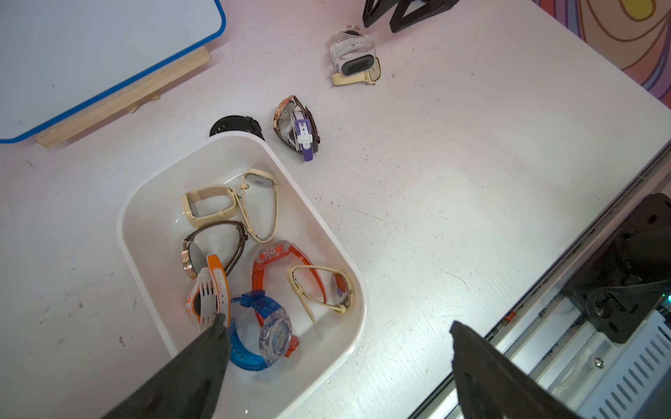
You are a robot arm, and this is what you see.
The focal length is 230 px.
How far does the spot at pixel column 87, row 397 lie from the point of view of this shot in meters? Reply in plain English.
Close to 0.235 meters.
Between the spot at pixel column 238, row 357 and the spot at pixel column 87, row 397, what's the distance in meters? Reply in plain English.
0.156 meters
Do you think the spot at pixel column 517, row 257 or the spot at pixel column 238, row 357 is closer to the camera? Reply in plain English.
Closer: the spot at pixel column 238, row 357
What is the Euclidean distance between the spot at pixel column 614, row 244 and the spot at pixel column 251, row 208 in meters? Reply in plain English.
Roughly 0.445 meters in a straight line.
